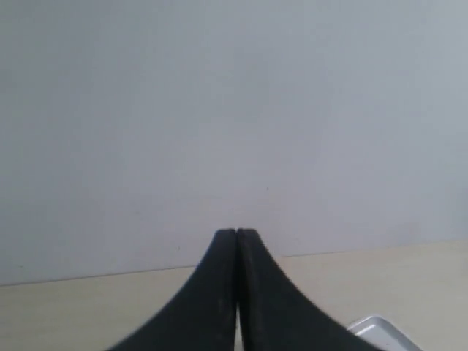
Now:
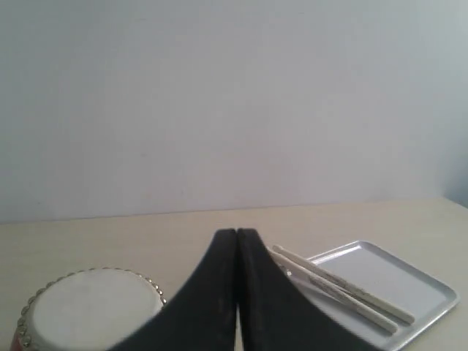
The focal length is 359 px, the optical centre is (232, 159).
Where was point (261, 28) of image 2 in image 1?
[271, 77]
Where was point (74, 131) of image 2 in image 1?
[53, 194]
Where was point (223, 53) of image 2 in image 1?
[226, 106]
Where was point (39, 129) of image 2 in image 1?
[14, 194]
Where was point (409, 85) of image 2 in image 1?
[441, 131]
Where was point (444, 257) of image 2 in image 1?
out of view
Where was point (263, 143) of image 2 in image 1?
[269, 196]
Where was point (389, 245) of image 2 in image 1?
[403, 319]
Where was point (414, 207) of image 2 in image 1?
[434, 257]
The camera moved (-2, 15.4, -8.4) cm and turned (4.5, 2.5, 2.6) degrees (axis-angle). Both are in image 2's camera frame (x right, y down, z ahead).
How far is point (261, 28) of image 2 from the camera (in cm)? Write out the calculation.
Same point in image 1: (271, 77)
Lens distortion: small
With the camera's turn undone = (271, 77) rotated by (-4.5, -2.5, -2.6) degrees = (252, 105)
Parallax in y = 105 - 28 = 77 px
Pixels from centre = 105 - 159 = -54 px
Depth = (focal length * move down - pixels from centre * move ahead) / parallax = (359 * 15.4 - (-54) * (-8.4)) / 77 = (5528.6 - 453.6) / 77 = 5075 / 77 = 65.9 cm
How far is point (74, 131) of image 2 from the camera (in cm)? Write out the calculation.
Same point in image 1: (53, 194)
Lens distortion: small
With the camera's turn undone = (53, 194) rotated by (-4.5, -2.5, -2.6) degrees = (33, 233)
Parallax in y = 233 - 131 = 102 px
Pixels from centre = 233 - 159 = 74 px
Depth = (focal length * move down - pixels from centre * move ahead) / parallax = (359 * 15.4 - 74 * (-8.4)) / 102 = (5528.6 - (-621.6)) / 102 = 6150.2 / 102 = 60.3 cm
